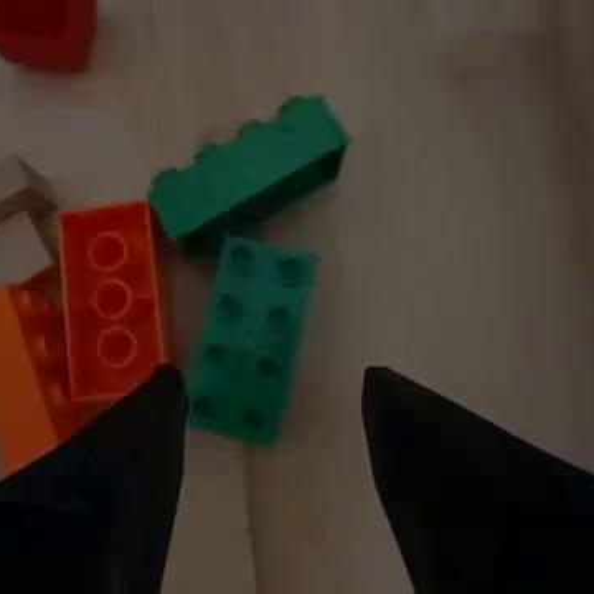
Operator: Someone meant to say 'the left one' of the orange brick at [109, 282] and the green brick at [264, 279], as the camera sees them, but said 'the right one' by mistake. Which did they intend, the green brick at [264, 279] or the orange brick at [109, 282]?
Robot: the orange brick
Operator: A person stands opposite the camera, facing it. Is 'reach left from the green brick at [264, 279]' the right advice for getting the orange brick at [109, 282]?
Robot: no
